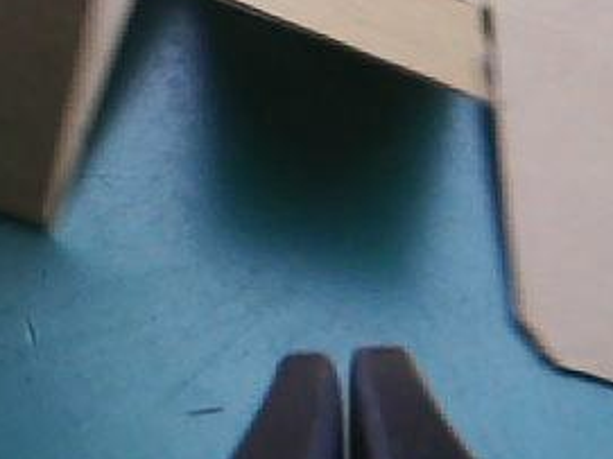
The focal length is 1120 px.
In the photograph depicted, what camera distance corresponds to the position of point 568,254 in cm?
31.6

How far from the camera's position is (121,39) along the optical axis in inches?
13.03

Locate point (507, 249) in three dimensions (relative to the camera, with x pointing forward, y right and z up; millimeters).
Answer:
(316, 57, -6)

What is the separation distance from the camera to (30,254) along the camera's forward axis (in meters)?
0.306

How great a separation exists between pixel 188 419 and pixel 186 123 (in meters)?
0.085

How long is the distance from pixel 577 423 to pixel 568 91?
0.099 meters

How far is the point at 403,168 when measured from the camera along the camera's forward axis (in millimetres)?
323

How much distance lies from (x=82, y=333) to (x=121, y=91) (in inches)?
2.86

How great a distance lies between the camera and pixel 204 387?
0.296 meters

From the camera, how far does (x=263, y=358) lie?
0.300 meters

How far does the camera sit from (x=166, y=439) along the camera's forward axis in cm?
29.1

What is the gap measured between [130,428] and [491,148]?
0.129 meters

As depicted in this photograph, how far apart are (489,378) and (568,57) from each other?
103 mm

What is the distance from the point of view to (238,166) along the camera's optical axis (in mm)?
319

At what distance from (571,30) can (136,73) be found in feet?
0.433

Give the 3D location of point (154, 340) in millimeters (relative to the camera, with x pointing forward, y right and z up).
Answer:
(300, -40, -29)

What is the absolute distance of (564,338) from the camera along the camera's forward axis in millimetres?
306

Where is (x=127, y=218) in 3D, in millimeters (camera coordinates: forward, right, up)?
(312, -49, 3)
